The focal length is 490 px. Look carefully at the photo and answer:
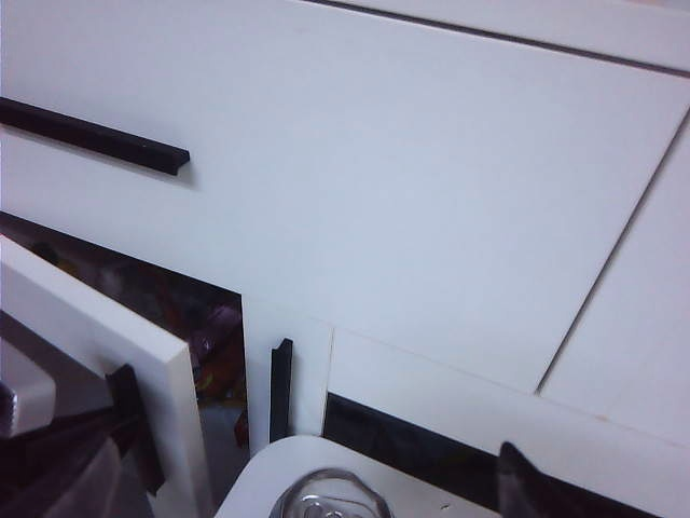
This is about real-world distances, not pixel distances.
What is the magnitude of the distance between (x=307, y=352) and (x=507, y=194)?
182mm

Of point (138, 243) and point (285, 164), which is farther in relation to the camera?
point (138, 243)

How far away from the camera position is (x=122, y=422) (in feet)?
0.995

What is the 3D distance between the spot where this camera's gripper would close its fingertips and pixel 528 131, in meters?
0.162

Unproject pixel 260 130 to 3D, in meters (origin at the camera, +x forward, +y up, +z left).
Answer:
(0.249, 0.064, 0.046)

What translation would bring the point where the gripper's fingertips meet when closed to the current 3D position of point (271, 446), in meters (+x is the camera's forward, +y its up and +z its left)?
(0.276, -0.106, 0.052)

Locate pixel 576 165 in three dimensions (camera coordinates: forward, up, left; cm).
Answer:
(20.4, 3.8, -9.3)

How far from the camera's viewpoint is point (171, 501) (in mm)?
357

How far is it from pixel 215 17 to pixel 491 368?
0.234 m

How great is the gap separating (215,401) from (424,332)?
465 millimetres

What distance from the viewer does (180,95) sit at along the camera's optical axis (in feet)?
0.832

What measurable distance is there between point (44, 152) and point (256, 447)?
0.951 ft

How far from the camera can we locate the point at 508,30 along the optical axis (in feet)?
0.606

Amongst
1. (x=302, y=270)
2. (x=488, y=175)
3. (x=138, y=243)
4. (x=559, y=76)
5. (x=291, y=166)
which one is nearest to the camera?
(x=559, y=76)

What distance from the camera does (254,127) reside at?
9.80 inches

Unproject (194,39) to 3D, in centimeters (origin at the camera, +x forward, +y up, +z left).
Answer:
(23.3, 10.3, 7.4)

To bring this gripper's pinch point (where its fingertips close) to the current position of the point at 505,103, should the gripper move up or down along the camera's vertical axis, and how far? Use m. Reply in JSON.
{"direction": "up", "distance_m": 0.100}

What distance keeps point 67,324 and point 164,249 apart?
0.238 ft

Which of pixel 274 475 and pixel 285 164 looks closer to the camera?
pixel 285 164

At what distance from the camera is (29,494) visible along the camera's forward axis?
0.247 ft

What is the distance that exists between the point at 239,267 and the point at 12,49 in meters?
0.176

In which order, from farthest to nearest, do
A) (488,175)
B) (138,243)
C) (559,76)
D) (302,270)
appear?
(138,243), (302,270), (488,175), (559,76)

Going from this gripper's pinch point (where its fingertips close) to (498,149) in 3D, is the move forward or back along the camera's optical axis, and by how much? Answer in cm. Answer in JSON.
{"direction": "forward", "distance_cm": 11.6}

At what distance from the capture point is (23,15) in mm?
259

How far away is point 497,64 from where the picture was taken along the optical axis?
19.3 centimetres

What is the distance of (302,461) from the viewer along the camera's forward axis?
363mm

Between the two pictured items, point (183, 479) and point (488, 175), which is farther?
point (183, 479)
